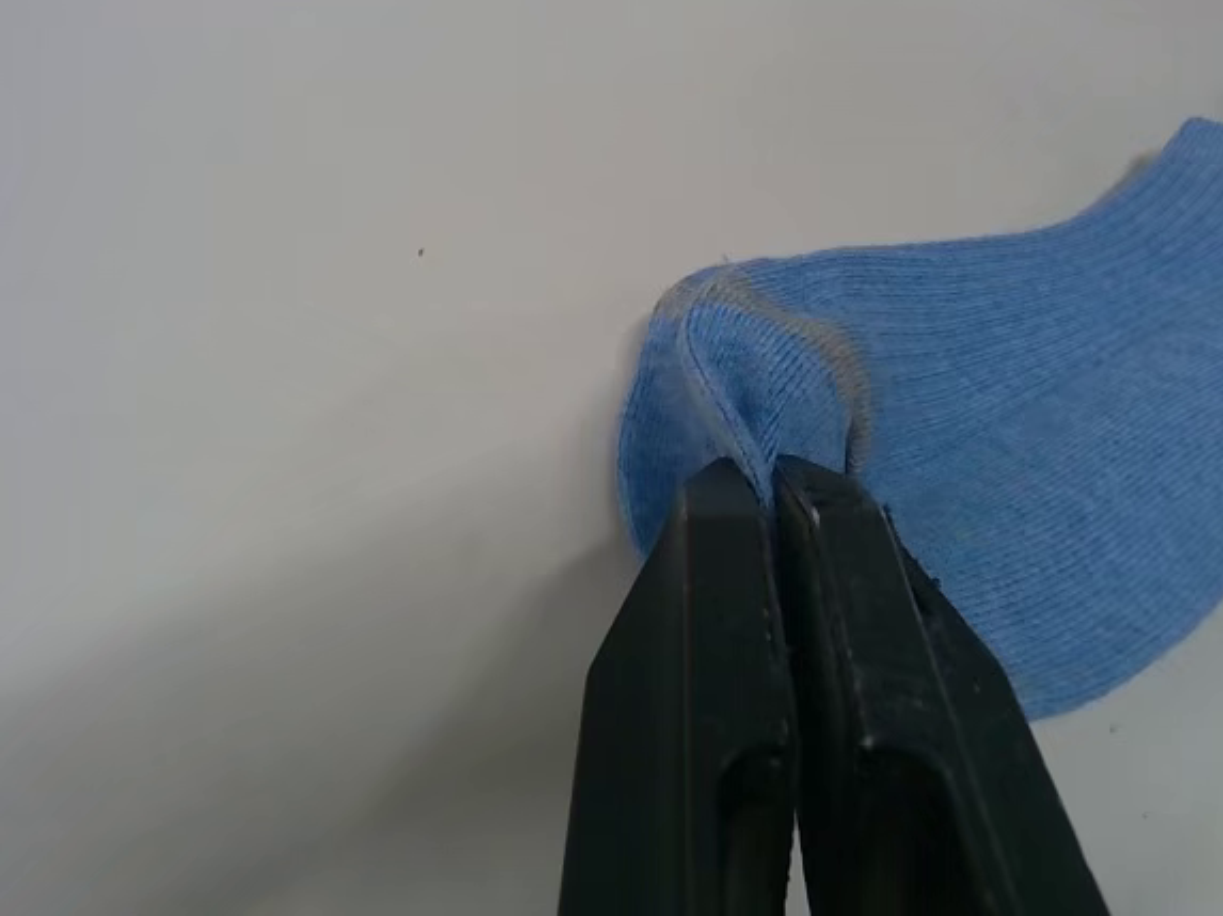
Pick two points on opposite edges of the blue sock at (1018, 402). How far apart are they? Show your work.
True size ~ 8.1 cm
Opposite edges: (969, 241), (1106, 691)
Size in the image = sqrt((1106 - 969)**2 + (691 - 241)**2) = 470 px
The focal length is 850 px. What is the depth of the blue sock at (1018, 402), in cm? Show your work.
Depth = focal length * true size / size in the image = 850 * 8.1 / 470 = 14.6 cm
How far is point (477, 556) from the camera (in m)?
0.11
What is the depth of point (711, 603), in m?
0.07
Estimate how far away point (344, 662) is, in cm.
10.4
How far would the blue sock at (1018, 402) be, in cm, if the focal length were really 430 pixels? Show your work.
Depth = focal length * true size / size in the image = 430 * 8.1 / 470 = 7.4 cm
